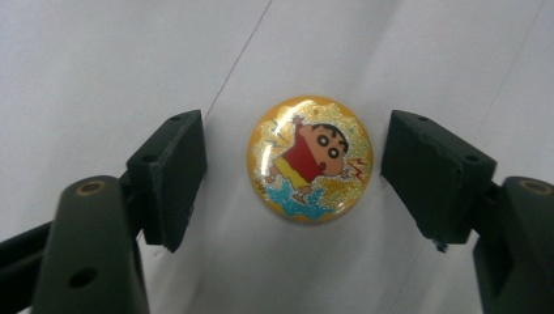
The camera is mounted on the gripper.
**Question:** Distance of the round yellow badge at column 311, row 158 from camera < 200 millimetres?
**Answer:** yep

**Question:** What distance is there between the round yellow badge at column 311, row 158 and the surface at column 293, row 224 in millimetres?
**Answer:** 25

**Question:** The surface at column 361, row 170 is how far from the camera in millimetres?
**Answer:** 99

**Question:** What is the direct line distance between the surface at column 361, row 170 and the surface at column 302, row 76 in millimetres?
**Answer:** 41

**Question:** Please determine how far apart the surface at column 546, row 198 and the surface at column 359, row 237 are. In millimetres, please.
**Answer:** 56

